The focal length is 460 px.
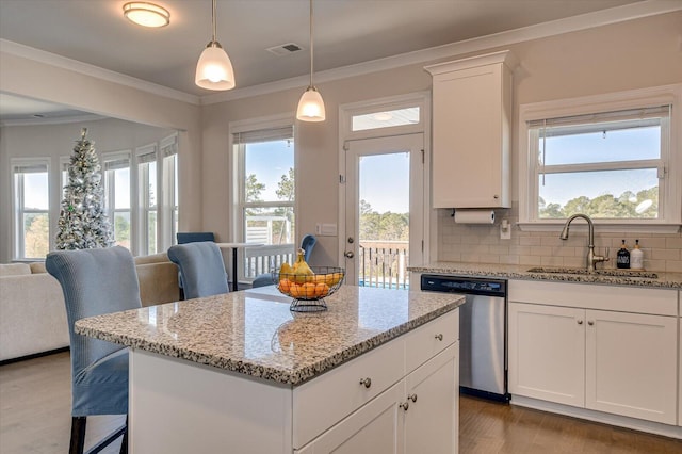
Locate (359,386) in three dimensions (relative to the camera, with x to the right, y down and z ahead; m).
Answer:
(0.05, 0.46, 1.33)

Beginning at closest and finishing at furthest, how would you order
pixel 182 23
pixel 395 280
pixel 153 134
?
pixel 182 23 → pixel 395 280 → pixel 153 134

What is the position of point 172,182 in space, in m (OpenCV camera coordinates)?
(-2.33, -0.61, 6.28)

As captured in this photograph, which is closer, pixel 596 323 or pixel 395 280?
pixel 596 323

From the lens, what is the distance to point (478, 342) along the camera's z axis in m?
3.19

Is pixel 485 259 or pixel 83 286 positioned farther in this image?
pixel 485 259

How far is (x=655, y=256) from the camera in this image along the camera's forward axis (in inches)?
123

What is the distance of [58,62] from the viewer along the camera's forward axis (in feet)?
13.6

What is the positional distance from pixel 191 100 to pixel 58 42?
68.4 inches

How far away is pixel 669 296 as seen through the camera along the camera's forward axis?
2.62 metres

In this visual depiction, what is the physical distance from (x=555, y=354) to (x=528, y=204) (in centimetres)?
118

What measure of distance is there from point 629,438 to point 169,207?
5696 millimetres

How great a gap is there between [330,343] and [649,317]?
7.55 ft

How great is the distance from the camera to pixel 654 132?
3178mm

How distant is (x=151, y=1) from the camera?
3125 millimetres

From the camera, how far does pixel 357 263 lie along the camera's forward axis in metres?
4.39

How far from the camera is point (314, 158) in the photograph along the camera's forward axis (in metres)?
4.67

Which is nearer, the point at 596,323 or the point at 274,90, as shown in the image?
the point at 596,323

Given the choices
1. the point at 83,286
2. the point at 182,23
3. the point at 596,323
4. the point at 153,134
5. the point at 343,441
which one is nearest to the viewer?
the point at 343,441

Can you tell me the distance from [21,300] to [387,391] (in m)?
3.65

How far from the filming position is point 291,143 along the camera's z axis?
4.89 m

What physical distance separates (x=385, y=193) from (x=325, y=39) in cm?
143

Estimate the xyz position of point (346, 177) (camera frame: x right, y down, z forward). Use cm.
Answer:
(6, -48, 446)
